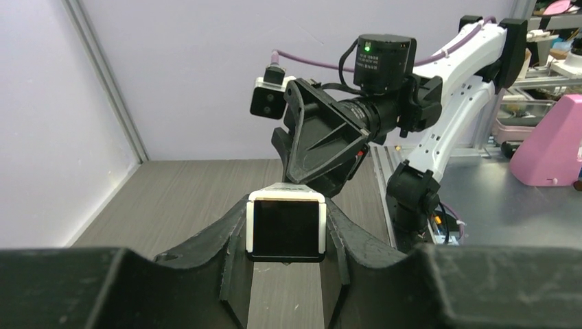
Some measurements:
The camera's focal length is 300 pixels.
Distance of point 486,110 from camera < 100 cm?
Yep.
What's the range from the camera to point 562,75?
109.9 cm.
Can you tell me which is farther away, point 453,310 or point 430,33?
Point 430,33.
